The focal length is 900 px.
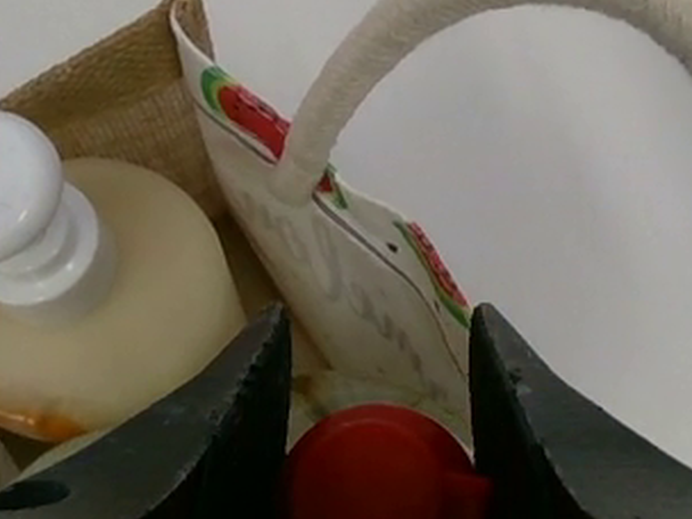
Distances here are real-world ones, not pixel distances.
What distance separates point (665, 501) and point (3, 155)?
136mm

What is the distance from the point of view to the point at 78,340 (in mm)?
216

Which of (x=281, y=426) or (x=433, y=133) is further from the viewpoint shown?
(x=433, y=133)

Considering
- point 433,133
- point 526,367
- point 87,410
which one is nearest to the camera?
point 526,367

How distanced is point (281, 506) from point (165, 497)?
4.2 centimetres

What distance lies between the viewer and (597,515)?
6.8 centimetres

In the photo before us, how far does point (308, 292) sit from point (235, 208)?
0.041m

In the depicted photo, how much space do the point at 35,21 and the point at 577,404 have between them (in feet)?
1.147

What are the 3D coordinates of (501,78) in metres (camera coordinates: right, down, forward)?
(0.069, -0.080, 0.386)

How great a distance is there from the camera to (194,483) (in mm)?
81

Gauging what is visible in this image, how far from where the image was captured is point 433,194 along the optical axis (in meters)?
0.369

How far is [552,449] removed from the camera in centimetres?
8.7

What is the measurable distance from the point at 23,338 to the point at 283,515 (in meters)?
0.122

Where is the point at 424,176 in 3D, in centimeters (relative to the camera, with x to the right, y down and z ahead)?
(3.3, -3.5, 37.1)

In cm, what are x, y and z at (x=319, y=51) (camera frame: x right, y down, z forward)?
(-1.1, -9.1, 38.8)

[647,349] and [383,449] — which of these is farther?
[647,349]

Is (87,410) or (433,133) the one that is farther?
(433,133)

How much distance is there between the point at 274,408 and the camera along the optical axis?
0.123 metres

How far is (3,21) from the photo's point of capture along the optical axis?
0.387m

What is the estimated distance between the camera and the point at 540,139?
1.239 ft

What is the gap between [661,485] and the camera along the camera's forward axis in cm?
7.7

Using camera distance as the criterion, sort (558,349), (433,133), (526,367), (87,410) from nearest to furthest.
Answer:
1. (526,367)
2. (87,410)
3. (558,349)
4. (433,133)

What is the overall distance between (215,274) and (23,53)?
0.197 meters
